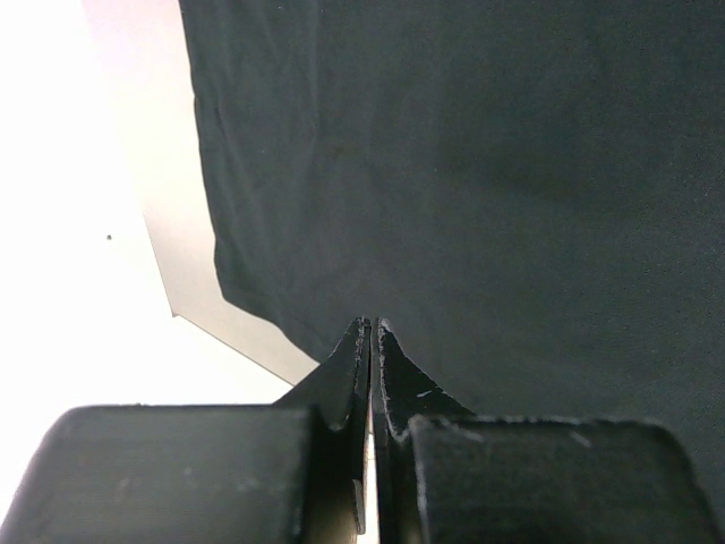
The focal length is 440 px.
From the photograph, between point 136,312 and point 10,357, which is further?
point 136,312

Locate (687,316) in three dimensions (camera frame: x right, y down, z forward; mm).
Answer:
(113, 16, 155)

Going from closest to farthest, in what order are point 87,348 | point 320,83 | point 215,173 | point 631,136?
point 631,136 → point 320,83 → point 215,173 → point 87,348

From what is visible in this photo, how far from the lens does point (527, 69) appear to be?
156mm

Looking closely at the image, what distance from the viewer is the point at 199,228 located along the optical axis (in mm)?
375

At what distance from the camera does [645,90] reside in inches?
5.39

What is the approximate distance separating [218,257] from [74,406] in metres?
0.262

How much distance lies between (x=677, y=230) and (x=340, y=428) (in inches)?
5.97

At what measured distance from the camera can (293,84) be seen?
23.1 cm

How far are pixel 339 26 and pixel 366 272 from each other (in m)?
0.125

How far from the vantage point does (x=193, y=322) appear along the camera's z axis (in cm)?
47.8

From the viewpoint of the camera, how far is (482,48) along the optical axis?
16.3 centimetres

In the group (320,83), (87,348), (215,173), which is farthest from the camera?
(87,348)

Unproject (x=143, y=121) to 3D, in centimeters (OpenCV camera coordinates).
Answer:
(-18.7, -12.5, 36.4)

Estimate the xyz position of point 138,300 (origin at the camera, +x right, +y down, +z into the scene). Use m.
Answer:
(-0.249, 0.031, 0.477)

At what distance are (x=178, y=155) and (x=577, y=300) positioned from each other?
0.308 m

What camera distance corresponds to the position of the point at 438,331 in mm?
233

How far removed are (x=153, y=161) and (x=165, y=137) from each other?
0.135 ft

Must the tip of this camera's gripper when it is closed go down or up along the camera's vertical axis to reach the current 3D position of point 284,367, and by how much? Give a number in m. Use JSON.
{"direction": "down", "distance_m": 0.062}

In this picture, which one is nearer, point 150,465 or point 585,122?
point 150,465

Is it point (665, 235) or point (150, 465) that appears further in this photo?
point (665, 235)

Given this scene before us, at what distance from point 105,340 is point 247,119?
32.4 cm

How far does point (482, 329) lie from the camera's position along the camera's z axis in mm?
216

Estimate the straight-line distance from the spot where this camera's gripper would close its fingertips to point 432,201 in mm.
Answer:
82

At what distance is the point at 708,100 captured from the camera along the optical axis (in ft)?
0.421

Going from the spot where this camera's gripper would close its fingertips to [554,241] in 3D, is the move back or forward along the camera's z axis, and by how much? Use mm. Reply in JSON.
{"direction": "forward", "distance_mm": 26}

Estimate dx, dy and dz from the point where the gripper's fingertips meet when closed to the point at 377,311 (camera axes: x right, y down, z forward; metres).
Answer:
(0.005, 0.003, 0.109)
